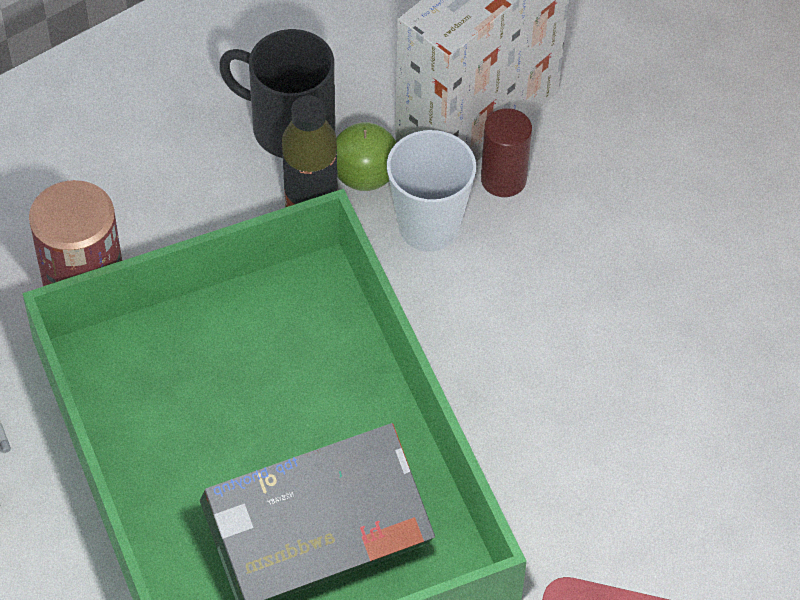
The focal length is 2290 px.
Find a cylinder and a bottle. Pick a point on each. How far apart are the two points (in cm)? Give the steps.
Cylinder: pixel (506, 152), depth ≈ 208.5 cm
Bottle: pixel (308, 152), depth ≈ 203.0 cm
Offset in the image plane ≈ 17.8 cm
Depth offset = 208.5 - 203.0 = 5.5 cm
Total distance = sqrt(offset in the image plane^2 + depth offset^2) = sqrt(17.8^2 + 5.5^2) = 18.6 cm
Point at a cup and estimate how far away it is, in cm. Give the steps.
Position in the image: (430, 177)
Edges: (424, 131), (447, 246)
Apparent span = sqrt((447 - 424)^2 + (246 - 131)^2) = 117 px
Actual span ≈ 11.0 cm
Distance from the camera = focal length * actual span / apparent span = 2290 * 11.0 / 117 = 215.3 cm
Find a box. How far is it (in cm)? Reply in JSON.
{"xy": [475, 63], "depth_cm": 203.1}
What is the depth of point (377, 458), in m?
1.887
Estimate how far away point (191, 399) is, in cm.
201.7
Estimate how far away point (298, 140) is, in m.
2.025
